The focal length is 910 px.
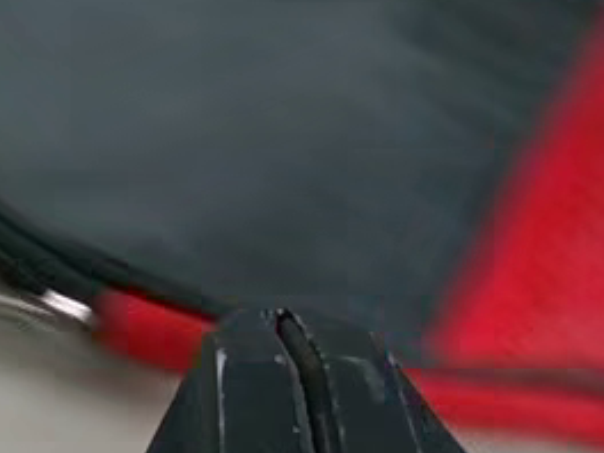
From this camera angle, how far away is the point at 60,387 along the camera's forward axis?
14.8cm

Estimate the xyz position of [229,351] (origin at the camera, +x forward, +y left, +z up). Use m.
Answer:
(0.076, 0.006, -0.011)

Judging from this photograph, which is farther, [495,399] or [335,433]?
[495,399]

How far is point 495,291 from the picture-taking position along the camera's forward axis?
0.163m

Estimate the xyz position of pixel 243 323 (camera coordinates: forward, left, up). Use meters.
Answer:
(0.083, 0.005, -0.009)

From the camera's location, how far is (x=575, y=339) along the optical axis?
0.517 feet

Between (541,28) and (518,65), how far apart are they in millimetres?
15

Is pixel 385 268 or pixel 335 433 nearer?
pixel 335 433

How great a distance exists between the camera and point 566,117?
194 millimetres

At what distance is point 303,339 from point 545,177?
11.4cm

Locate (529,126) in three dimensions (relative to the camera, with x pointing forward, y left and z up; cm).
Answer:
(19.2, -4.6, 2.0)

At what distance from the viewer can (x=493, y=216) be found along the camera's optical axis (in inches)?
6.87

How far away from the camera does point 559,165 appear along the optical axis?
18.5 cm

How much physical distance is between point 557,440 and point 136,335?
2.89 inches

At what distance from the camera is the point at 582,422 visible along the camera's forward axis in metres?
0.151

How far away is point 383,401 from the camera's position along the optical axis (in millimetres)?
74

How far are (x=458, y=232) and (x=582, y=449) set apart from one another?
1.71 inches

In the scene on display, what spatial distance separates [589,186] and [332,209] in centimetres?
5.2

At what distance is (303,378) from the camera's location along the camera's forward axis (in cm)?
7.6

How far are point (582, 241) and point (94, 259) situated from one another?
0.294 ft
